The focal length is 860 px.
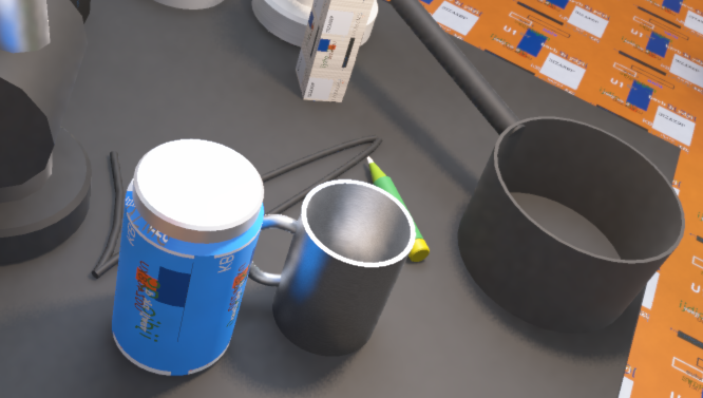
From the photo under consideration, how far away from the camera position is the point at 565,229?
0.800 meters

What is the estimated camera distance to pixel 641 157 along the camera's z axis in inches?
29.80

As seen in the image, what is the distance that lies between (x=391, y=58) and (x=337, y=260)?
0.418m

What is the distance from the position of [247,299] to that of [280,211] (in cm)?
9.5

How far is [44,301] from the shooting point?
1.994 ft

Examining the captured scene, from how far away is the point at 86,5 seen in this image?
82.5cm

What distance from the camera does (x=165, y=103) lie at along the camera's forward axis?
2.578ft

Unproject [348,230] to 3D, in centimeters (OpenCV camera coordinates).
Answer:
(-0.2, 2.4, 65.3)

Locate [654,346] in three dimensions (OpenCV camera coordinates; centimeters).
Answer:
(64.6, 31.5, 180.7)

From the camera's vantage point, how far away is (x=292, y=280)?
0.606 m

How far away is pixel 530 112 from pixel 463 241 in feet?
0.815

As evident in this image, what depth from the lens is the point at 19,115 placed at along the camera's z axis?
1.757 feet

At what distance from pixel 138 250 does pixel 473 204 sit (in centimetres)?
31.8

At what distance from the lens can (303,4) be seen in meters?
0.896

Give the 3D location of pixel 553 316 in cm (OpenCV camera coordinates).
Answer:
(16.5, 9.6, 69.7)

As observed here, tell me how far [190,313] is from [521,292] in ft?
0.933

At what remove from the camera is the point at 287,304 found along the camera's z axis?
0.621m
